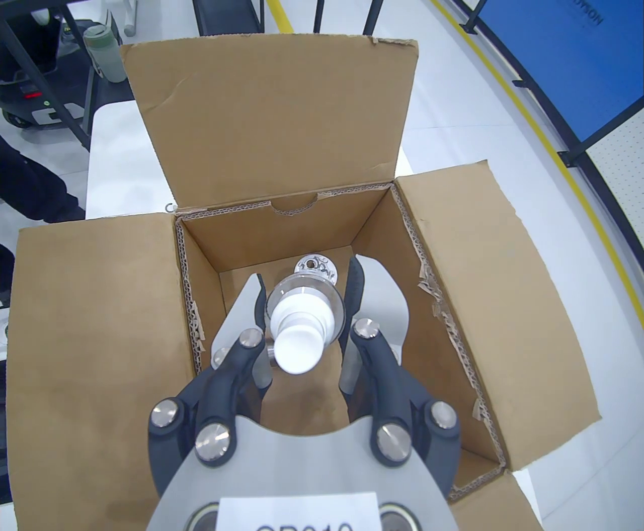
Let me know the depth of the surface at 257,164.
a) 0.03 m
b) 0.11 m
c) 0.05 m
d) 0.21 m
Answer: d) 0.21 m
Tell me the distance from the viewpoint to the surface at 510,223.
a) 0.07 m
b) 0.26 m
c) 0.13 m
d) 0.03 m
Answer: b) 0.26 m
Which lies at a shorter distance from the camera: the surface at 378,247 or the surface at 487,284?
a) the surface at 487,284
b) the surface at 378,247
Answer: a) the surface at 487,284
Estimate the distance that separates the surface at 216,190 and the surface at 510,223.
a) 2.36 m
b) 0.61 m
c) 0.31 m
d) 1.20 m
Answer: c) 0.31 m
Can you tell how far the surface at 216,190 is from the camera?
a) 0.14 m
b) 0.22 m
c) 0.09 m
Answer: b) 0.22 m
